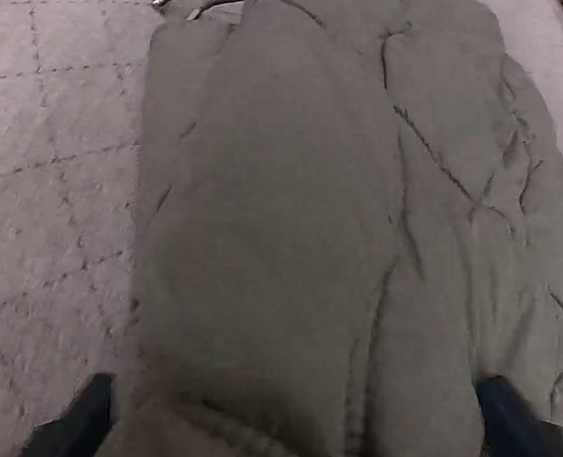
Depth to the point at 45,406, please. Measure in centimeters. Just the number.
9.8
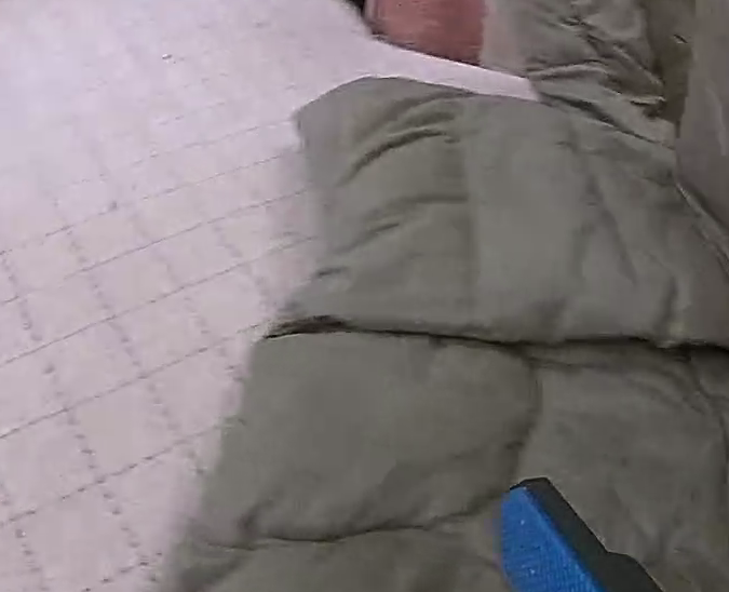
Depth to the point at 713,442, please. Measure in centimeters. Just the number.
24.2
